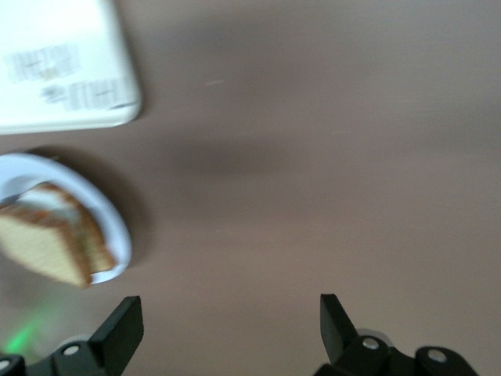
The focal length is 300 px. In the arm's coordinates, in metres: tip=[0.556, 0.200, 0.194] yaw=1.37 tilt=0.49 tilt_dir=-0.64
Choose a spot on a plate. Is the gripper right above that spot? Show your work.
Plate: pixel (23, 171)
Spot straight below the gripper: (278, 153)
Gap right in the picture: about -0.319 m
Gap up in the picture: about -0.043 m
Picture right, in the arm's axes = (cos(yaw), sin(yaw)) = (cos(1.37), sin(1.37)) = (0.199, 0.980)
Picture up, in the arm's axes = (-sin(yaw), cos(yaw)) = (-0.980, 0.199)
Move = gap right * picture right + gap up * picture up = -0.319 * (0.199, 0.980) + (-0.043) * (-0.980, 0.199) = (-0.021, -0.321) m
New position = tip + move = (0.556, 0.200) + (-0.021, -0.321) = (0.535, -0.121) m
Length of the move = sqrt((-0.021)^2 + (-0.321)^2) = 0.322 m
Lined up (within 0.02 m)? 0.322 >= 0.02, so no
